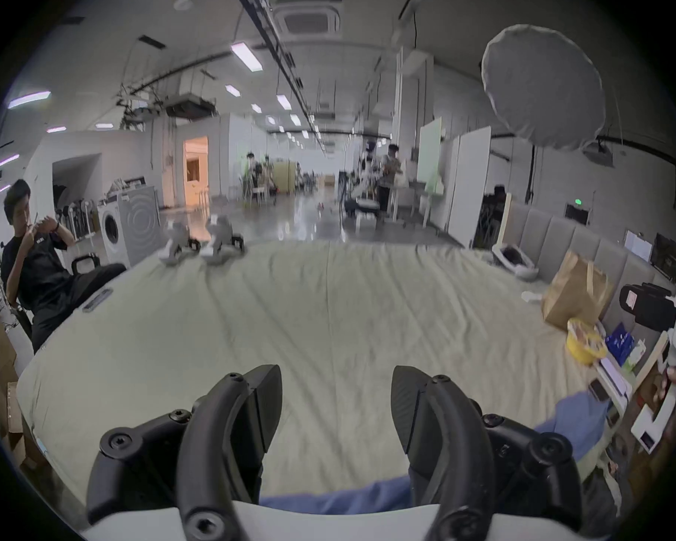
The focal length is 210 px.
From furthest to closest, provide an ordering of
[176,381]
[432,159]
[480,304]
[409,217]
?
[409,217], [432,159], [480,304], [176,381]

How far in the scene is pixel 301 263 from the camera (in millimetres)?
753

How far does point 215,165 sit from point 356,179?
4729 mm

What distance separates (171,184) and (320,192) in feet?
16.75

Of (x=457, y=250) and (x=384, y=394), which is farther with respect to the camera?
(x=457, y=250)

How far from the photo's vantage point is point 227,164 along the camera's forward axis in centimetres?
557.8

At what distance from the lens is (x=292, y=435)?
9.00 inches

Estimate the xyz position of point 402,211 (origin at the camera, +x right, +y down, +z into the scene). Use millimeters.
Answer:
(1624, -1517, 5094)

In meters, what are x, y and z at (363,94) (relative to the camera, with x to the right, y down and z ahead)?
(0.872, -6.097, 5.667)

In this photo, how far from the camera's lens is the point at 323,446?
0.22m

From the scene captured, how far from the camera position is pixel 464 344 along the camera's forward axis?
1.337 ft

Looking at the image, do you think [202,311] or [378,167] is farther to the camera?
[378,167]

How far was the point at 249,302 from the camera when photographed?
1.686 ft

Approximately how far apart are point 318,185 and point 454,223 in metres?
4.60

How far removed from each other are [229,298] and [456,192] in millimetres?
3667

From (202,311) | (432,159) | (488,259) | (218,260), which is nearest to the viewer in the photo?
(202,311)

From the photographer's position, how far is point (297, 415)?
259mm

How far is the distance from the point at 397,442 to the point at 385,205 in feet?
15.02

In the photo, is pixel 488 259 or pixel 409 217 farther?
pixel 409 217

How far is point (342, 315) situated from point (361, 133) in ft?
24.20

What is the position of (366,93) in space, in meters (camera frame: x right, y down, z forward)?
(0.985, -6.136, 5.615)

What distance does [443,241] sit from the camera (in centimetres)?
315.7

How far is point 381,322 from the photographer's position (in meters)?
0.48
